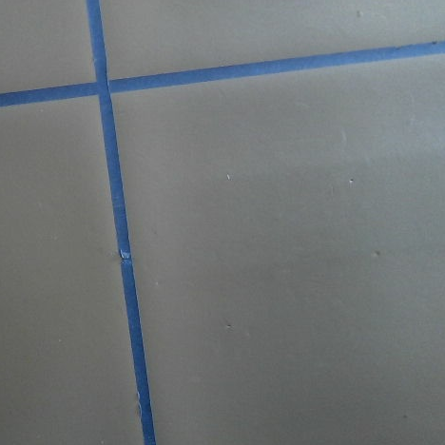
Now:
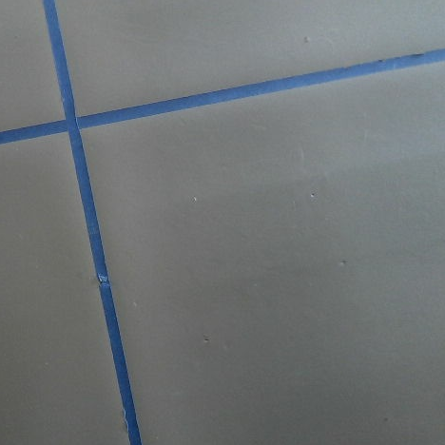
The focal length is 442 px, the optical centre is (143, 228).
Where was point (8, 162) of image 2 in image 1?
[31, 124]
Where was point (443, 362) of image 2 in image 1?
out of view
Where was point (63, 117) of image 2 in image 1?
[93, 79]
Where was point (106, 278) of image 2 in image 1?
[128, 254]
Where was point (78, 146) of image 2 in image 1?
[108, 112]
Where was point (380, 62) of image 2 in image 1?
[434, 44]
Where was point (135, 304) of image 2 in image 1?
[157, 284]
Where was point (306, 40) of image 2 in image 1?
[359, 14]
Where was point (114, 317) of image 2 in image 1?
[134, 296]
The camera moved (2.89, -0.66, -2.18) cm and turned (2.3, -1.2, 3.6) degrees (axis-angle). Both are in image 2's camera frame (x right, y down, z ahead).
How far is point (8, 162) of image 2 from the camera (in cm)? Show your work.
Same point in image 1: (31, 124)
Lens distortion: small
Corrected for the turn = (31, 124) rotated by (-2.3, 1.2, -3.6) degrees = (36, 150)
Disparity in x = 36 - 8 = 28 px
Pixels from centre = 36 - 143 = -107 px
Depth = (focal length · move right - pixels from centre · move ahead) / disparity = (442 · 2.89 - (-107) · (-2.18)) / 28 = (1277.38 - 233.26) / 28 = 1044.12 / 28 = 37.3 cm
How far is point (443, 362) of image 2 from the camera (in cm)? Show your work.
Same point in image 1: out of view, so can't triangulate
Estimated depth ≈ 38.5 cm
